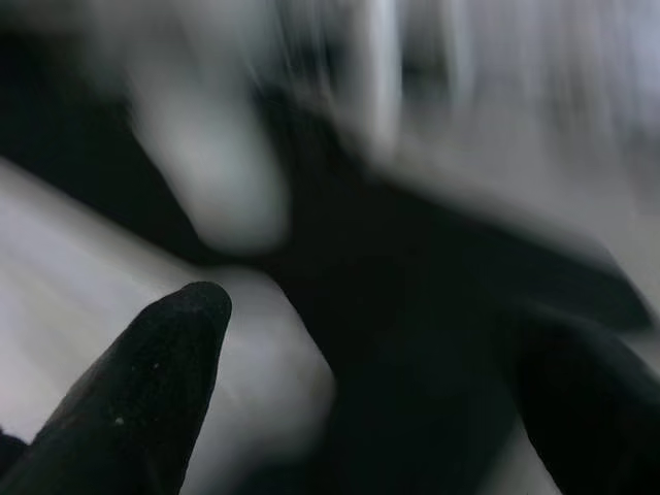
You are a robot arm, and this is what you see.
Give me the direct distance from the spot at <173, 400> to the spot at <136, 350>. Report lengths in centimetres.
The distance is about 1.0 centimetres.
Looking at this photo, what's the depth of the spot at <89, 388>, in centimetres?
Maybe 6.1 centimetres.
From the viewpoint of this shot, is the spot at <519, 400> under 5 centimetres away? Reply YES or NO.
NO
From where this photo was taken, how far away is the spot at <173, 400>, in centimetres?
I'd say 6.9 centimetres.
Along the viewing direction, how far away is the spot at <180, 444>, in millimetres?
Its depth is about 73 millimetres.
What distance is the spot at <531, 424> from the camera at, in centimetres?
8.1 centimetres.
